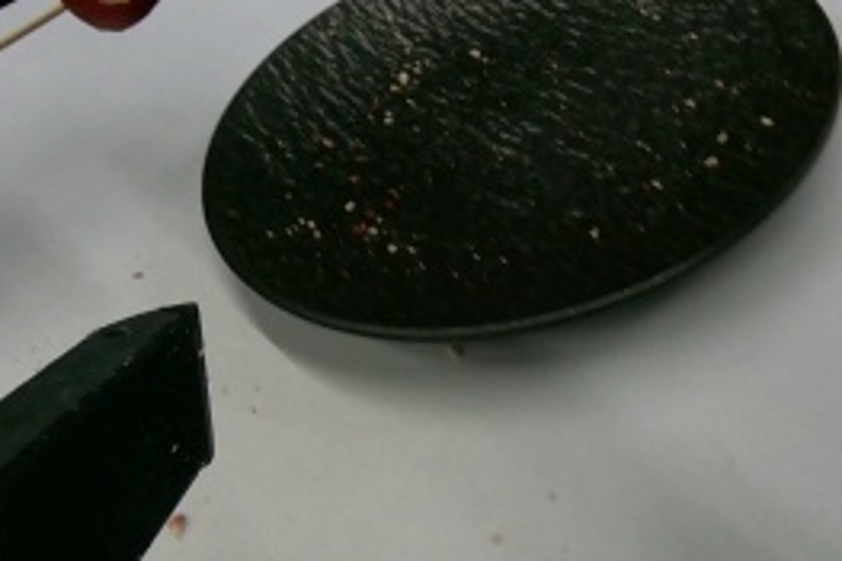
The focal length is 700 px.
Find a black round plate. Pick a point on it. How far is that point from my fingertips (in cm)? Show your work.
Where the fingertips would meet: pixel (537, 300), depth ≈ 11.2 cm
Black round plate: pixel (533, 123), depth ≈ 23.6 cm
Forward = object depth − fingertip depth = 23.6 − 11.2 = 12.4 cm
Right of the fingertips ≈ 0.8 cm
Down from the fingertips ≈ -5.2 cm
Straight-line distance = √(forward² + right² + down²) = √(12.4² + 0.8² + (-5.2)²) = 13.5 cm
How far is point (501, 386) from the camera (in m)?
0.18
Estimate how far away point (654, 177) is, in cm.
20.1
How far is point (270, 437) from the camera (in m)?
0.19
